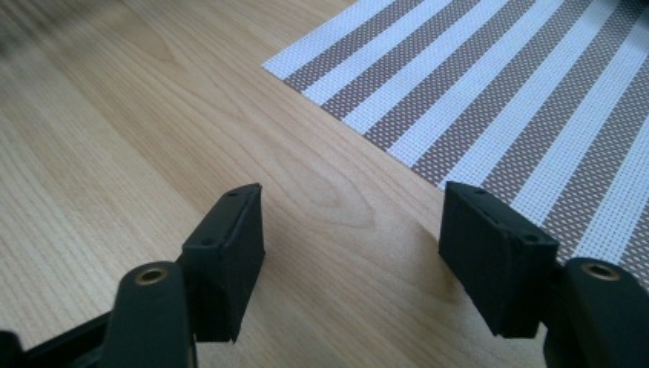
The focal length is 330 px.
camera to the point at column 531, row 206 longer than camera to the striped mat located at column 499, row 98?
no
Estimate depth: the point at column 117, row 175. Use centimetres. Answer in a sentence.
The camera sees the point at column 117, row 175 at a depth of 12.1 centimetres.
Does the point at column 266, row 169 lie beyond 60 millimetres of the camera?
yes
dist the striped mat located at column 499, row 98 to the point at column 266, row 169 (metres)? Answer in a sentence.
The real-world distance between the striped mat located at column 499, row 98 and the point at column 266, row 169 is approximately 0.101 metres.
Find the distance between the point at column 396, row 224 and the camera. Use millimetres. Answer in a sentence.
Seen from the camera, the point at column 396, row 224 lies at a depth of 111 millimetres.
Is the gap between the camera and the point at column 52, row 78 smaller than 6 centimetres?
no
